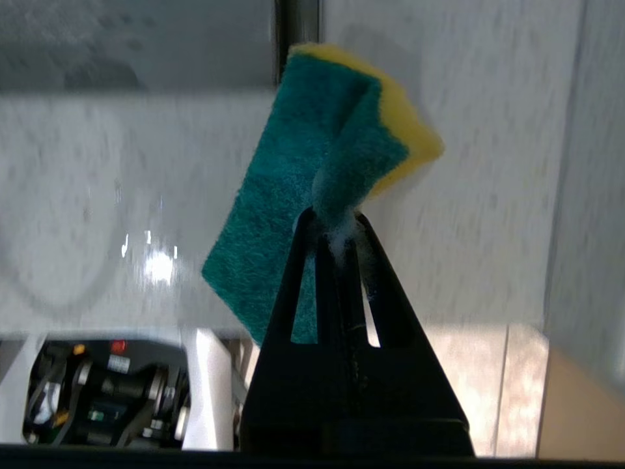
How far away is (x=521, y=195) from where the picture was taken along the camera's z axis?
0.170 meters

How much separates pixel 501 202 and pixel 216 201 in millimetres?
113

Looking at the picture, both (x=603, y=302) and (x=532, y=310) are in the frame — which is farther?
(x=532, y=310)

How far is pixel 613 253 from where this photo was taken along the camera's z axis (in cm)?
14.6

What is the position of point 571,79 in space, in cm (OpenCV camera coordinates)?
(9.8, -5.9, 16.3)

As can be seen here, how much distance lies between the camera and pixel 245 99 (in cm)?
16.6

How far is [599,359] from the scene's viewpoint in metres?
0.152

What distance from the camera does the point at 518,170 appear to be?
16.8cm

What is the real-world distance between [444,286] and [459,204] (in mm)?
34

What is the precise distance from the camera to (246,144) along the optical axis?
166 mm

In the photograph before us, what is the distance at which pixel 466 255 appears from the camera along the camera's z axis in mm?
173

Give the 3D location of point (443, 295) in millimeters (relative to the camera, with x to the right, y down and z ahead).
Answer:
(54, 25, 176)

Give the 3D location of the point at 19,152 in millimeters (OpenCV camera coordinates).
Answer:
(-116, -32, 159)

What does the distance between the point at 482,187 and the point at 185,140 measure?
0.118 metres

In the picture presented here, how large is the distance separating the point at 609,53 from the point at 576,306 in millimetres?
92

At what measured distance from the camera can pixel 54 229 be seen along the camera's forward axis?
0.163 m

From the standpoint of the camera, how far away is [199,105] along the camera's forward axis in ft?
0.544
